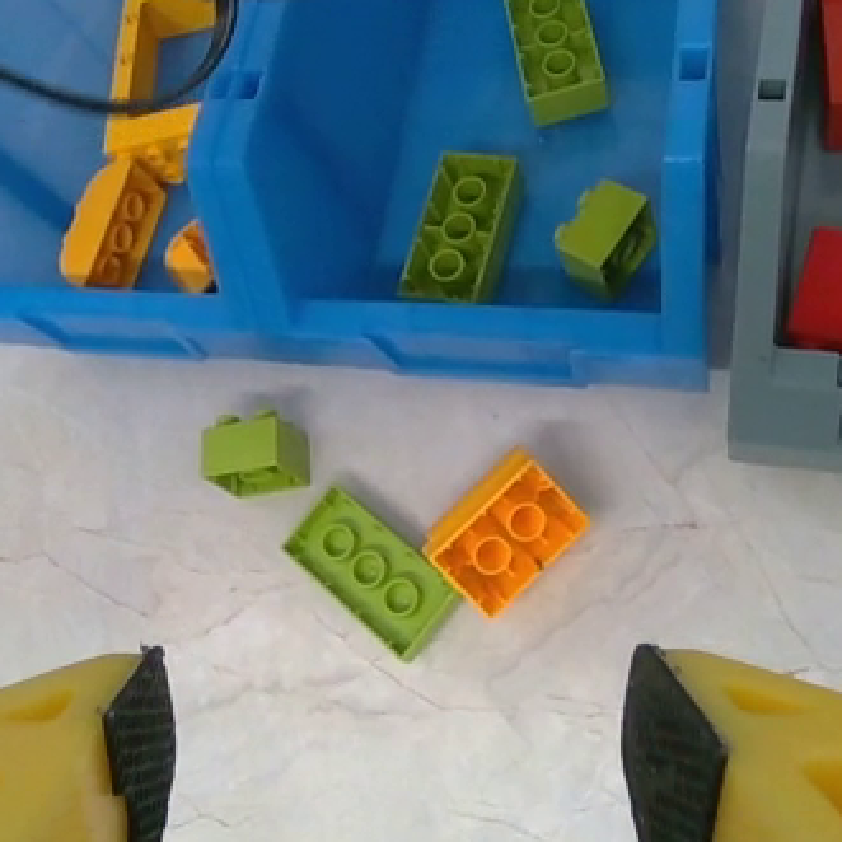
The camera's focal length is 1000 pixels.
Suppose someone mistakenly exchanged the positions of the long green brick @ (474, 202) and the small green brick @ (344, 545). Would the long green brick @ (474, 202) end up on the left or right of the small green brick @ (344, 545) from this camera's view?
Options: left | right
left
If a gripper meant to grasp the leftmost of the small green brick @ (344, 545) or the long green brick @ (474, 202) in the image slipped onto the other one, which did it end up grasping?
Options: the small green brick | the long green brick
the long green brick
